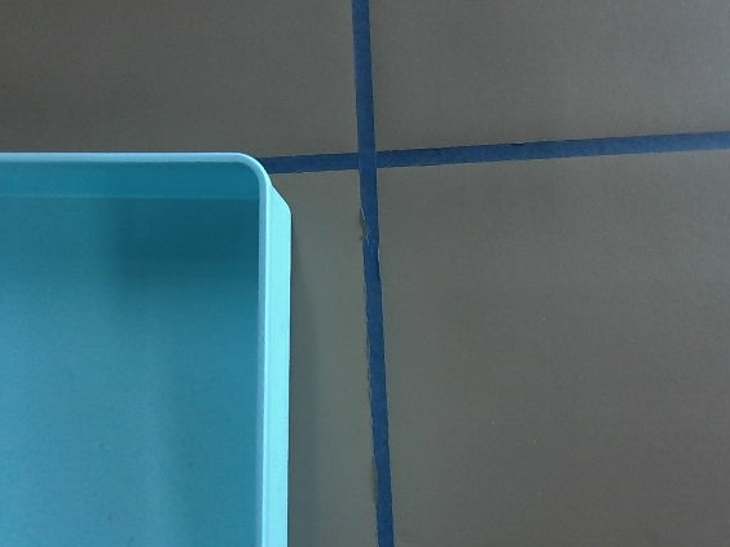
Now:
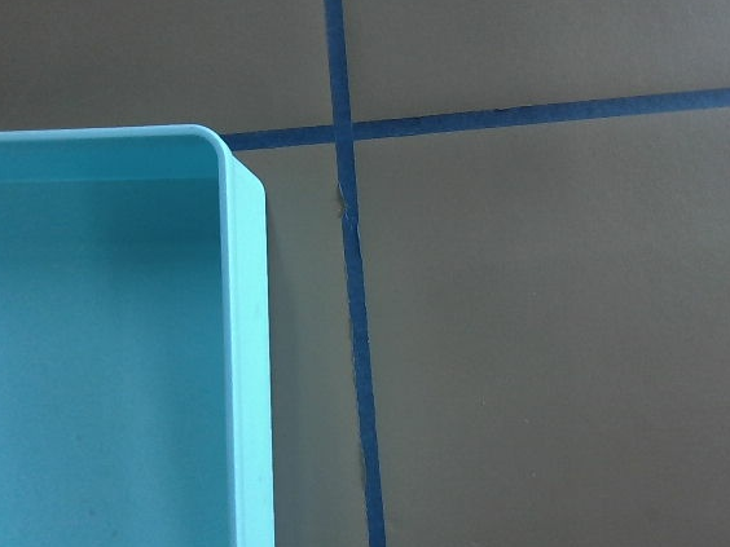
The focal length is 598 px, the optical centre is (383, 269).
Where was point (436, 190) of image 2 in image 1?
[454, 218]
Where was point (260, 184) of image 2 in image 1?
[287, 206]
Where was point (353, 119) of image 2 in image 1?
[377, 148]
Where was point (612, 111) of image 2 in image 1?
[623, 149]
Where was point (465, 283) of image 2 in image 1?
[478, 307]
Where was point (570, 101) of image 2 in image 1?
[583, 138]
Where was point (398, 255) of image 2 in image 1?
[415, 278]
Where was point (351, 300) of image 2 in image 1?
[369, 320]
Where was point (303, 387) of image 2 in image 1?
[320, 402]
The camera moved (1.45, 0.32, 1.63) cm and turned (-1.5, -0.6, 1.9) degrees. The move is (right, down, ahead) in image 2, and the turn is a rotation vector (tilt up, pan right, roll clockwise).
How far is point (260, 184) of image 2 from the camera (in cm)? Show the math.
Match in image 1: (287, 206)
Lens distortion: small
With the camera's turn undone = (287, 206) rotated by (1.5, 0.6, -1.9) degrees = (291, 193)
Parallax in x = 291 − 260 = 31 px
Pixels from centre = 291 − 383 = -92 px
Depth = (focal length × move right − pixels from centre × move ahead) ÷ parallax = (598 × 1.45 − (-92) × 1.63) ÷ 31 = (867.1 − (-149.96)) ÷ 31 = 1017.06 ÷ 31 = 32.8 cm
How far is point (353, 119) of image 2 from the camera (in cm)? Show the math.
Match in image 1: (377, 148)
Lens distortion: small
With the camera's turn undone = (377, 148) rotated by (1.5, 0.6, -1.9) degrees = (379, 132)
Parallax in x = 379 − 353 = 26 px
Pixels from centre = 379 − 383 = -4 px
Depth = (focal length × move right − pixels from centre × move ahead) ÷ parallax = (598 × 1.45 − (-4) × 1.63) ÷ 26 = (867.1 − (-6.52)) ÷ 26 = 873.62 ÷ 26 = 33.6 cm
